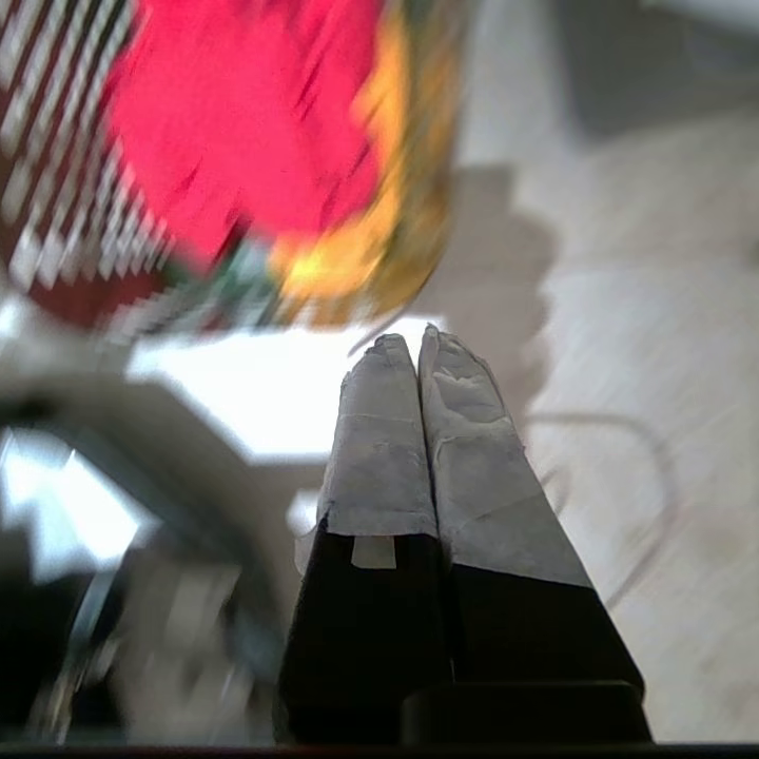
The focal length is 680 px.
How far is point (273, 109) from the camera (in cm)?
46.1
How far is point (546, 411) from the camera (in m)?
0.703
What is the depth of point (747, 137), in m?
0.674
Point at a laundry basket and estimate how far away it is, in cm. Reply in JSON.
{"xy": [82, 246], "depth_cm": 48.7}
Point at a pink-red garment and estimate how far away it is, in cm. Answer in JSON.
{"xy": [236, 77], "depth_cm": 46.2}
